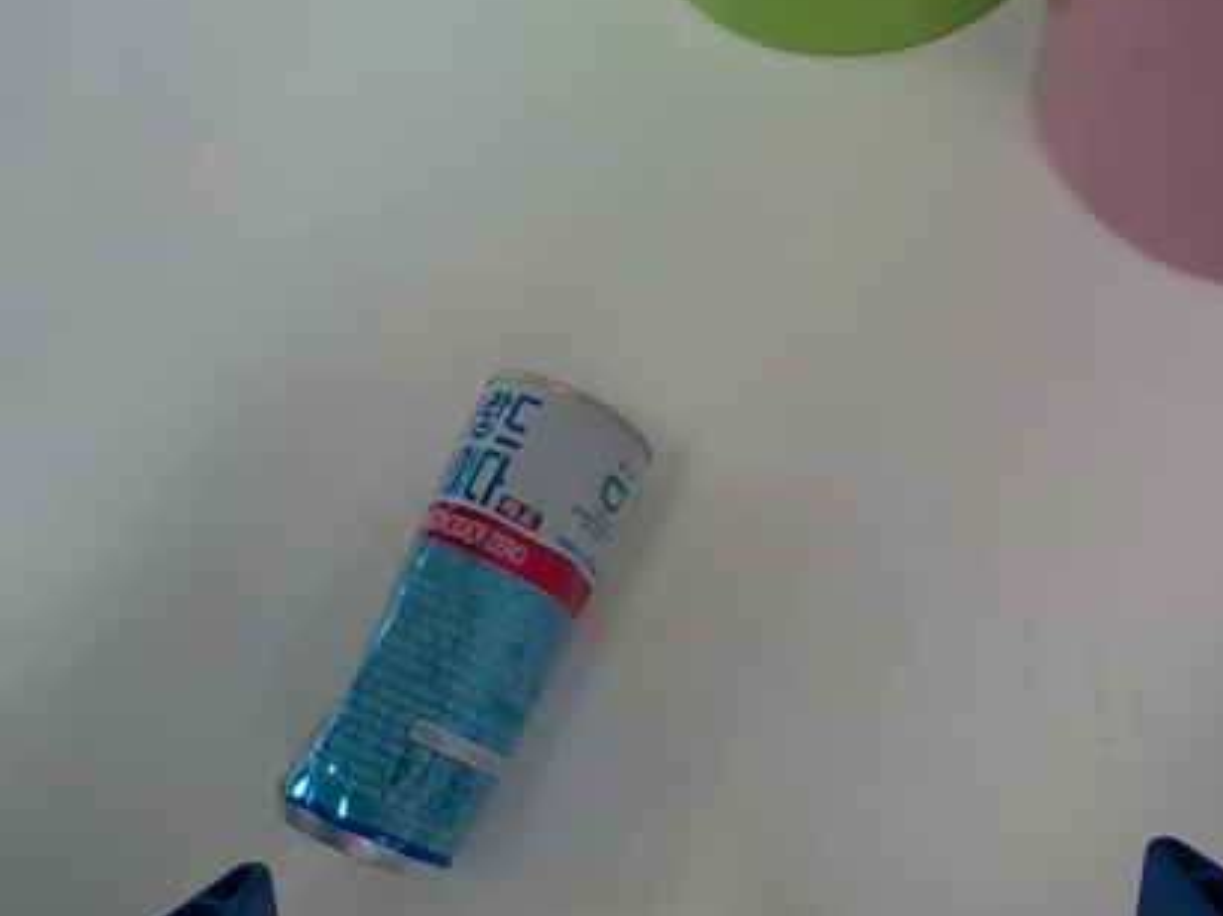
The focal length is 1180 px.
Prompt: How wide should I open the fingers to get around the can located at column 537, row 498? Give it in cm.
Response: 4.6cm

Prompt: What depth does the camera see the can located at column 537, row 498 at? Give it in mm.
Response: 305mm

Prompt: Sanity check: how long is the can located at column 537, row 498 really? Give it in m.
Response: 0.132m

